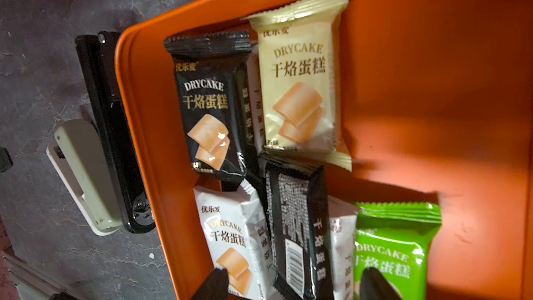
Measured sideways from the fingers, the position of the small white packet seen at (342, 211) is 2.5 cm to the right.
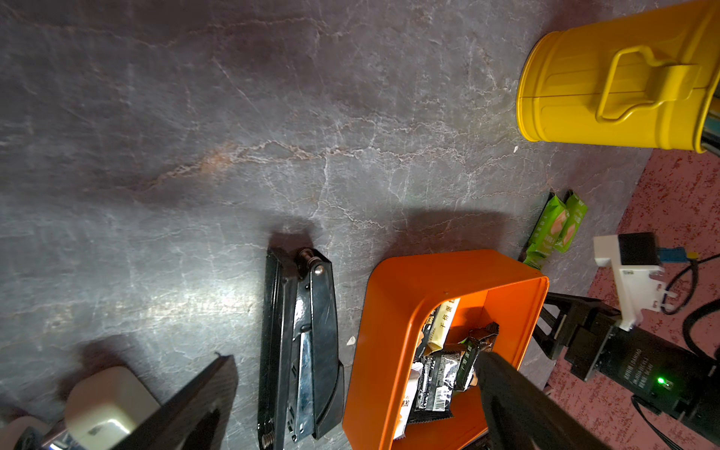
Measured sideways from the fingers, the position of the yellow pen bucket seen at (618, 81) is 18.2 cm to the right.
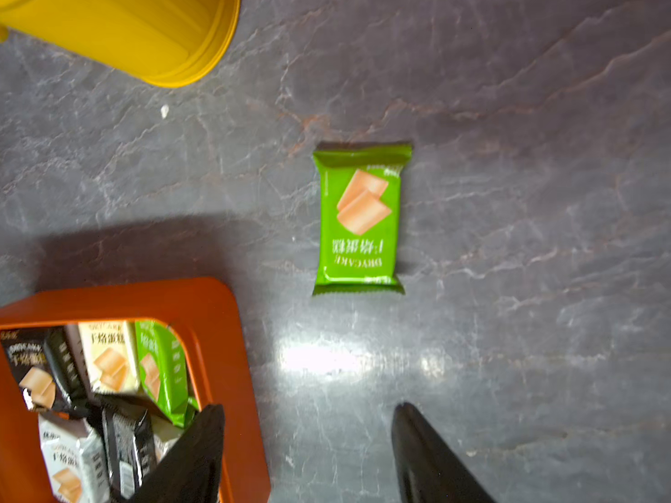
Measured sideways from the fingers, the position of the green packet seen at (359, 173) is 2.9 cm to the right.
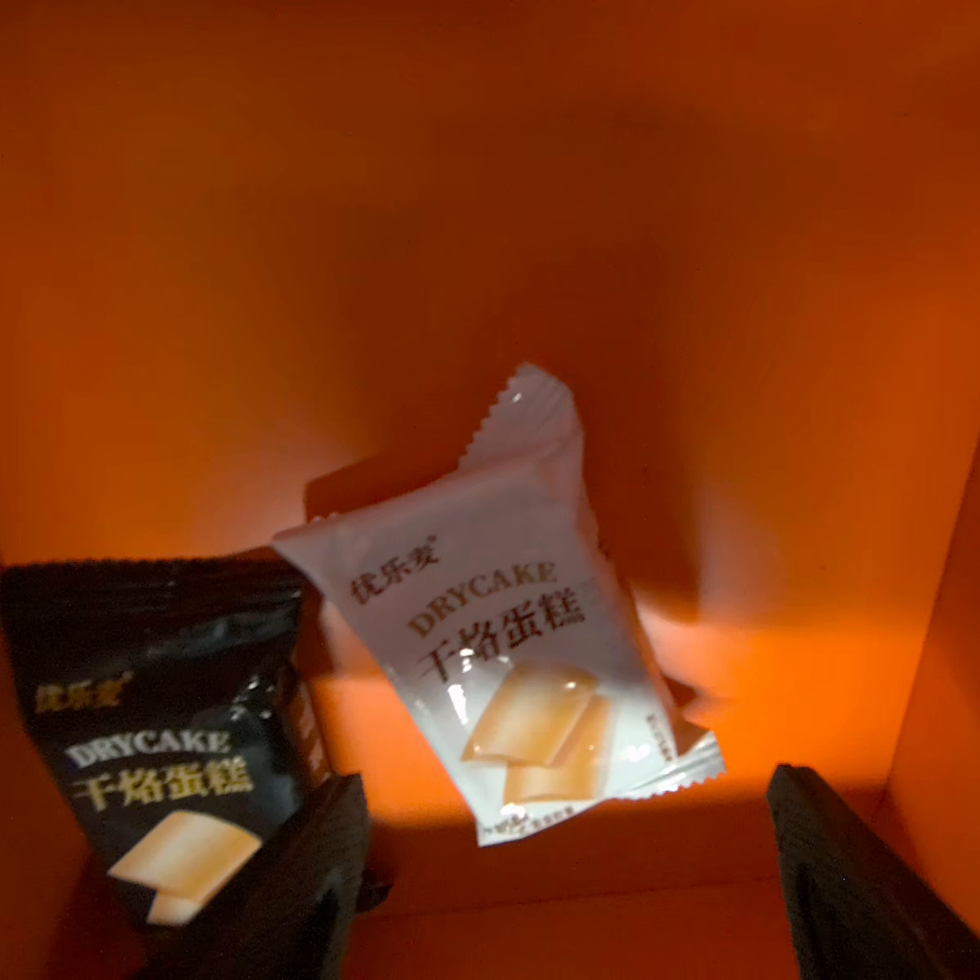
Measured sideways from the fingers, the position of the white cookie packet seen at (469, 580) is 1.7 cm to the left.
